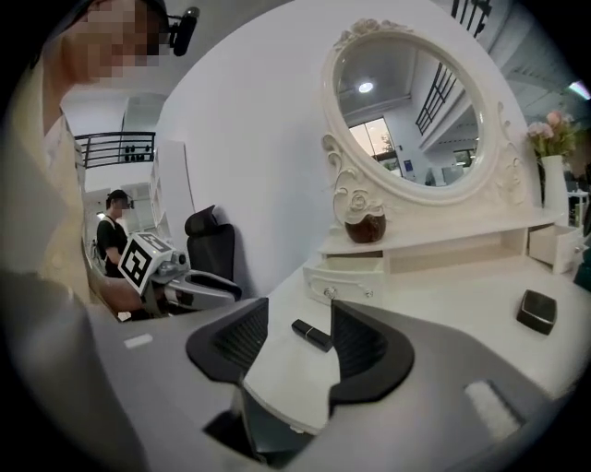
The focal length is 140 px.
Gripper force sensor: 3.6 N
Is the spot at pixel (234,168) further away from the camera than the lipstick at (313,334)?
yes
How far is the spot at pixel (272,336) from me, looking through this camera?
21.4 centimeters
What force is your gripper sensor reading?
3.6 N
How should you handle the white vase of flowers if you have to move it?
Grip it gently and keep it upright.
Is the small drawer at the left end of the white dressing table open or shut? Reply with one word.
Open
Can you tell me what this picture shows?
Your gripper is reaching towards a small black tube on a white dressing table with an ornate oval mirror, with people and an office chair off to the left.
